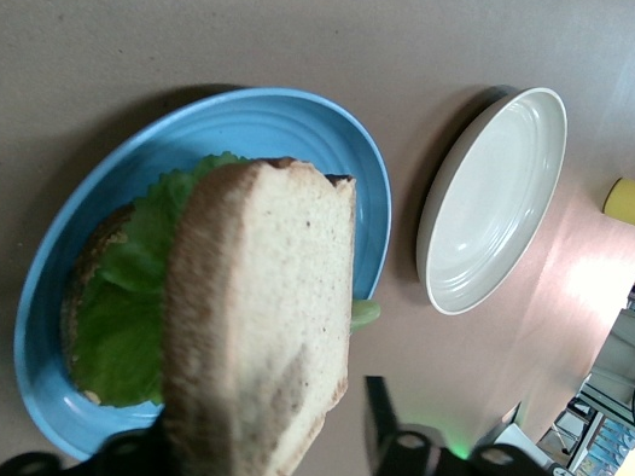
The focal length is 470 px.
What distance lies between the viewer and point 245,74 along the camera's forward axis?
20.8cm

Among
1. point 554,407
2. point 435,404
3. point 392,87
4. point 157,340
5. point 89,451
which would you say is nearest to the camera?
point 157,340

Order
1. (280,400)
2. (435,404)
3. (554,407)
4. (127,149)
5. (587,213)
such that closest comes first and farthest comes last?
1. (280,400)
2. (127,149)
3. (435,404)
4. (587,213)
5. (554,407)

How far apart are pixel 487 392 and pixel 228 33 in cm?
66.2

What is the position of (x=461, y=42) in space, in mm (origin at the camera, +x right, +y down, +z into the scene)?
(95, -129, 304)

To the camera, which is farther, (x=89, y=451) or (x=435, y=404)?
(x=435, y=404)

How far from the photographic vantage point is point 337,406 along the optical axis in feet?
1.296

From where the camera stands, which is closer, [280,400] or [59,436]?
[280,400]

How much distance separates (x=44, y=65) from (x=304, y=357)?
0.425 feet

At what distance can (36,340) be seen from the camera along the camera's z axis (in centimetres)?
17.5

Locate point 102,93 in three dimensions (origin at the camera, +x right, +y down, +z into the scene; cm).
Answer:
(-8.0, -5.4, 17.1)

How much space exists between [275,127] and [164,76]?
0.057m

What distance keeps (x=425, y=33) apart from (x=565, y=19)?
19.1cm

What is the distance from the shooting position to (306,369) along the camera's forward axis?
13.5cm

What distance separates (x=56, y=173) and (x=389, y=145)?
0.195 m

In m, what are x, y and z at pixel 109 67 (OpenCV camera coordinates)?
(-0.077, -0.063, 0.169)

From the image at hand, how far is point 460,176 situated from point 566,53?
0.554 feet

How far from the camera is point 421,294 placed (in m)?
0.418

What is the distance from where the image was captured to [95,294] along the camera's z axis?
0.173m

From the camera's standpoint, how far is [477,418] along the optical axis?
0.731 metres

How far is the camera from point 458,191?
0.374 m

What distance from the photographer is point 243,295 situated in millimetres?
102

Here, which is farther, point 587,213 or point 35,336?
point 587,213
